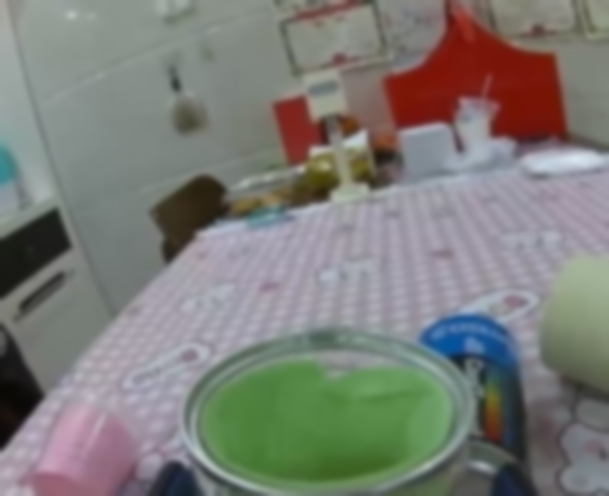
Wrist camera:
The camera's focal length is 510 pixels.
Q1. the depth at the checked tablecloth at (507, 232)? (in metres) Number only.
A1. 0.57

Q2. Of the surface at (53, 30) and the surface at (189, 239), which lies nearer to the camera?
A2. surface at (189, 239)

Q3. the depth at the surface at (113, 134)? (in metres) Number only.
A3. 1.47

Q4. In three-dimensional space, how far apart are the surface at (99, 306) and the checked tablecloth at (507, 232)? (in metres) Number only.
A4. 1.44

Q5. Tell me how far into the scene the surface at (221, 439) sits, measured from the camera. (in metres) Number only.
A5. 0.11

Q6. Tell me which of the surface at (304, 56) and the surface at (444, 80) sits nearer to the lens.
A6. surface at (444, 80)

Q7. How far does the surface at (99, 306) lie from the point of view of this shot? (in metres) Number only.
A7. 1.64

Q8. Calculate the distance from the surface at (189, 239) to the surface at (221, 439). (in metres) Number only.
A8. 0.89

